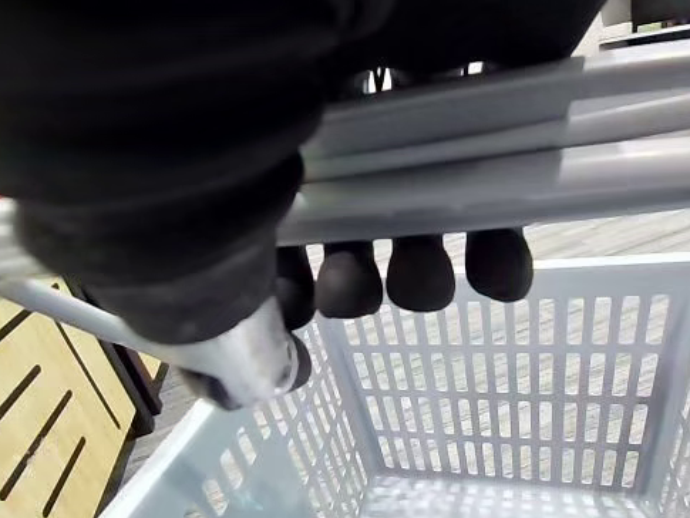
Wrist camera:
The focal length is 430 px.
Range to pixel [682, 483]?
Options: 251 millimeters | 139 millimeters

251 millimeters

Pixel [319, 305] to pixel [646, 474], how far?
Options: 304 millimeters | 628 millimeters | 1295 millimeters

304 millimeters

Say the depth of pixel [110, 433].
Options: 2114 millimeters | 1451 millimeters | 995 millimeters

995 millimeters

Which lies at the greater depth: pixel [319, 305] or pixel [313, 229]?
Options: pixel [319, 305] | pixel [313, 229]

pixel [319, 305]

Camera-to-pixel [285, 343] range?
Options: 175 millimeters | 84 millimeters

84 millimeters

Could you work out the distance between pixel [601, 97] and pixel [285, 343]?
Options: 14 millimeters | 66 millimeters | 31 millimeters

66 millimeters

